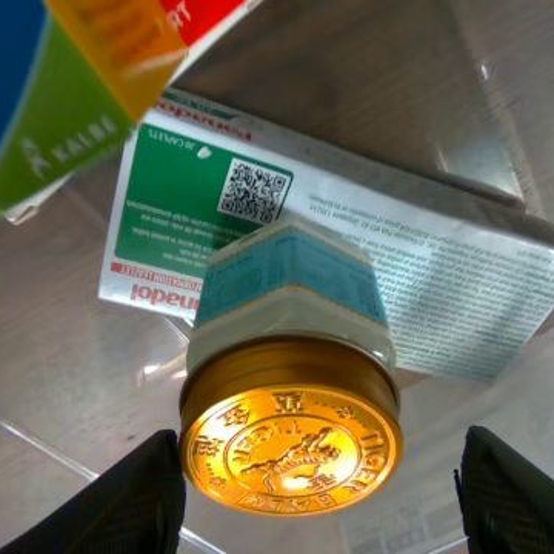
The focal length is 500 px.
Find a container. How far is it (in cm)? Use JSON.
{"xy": [291, 439], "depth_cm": 8.6}
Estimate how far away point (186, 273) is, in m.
0.123
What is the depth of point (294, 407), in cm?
8.2
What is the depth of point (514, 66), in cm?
13.8
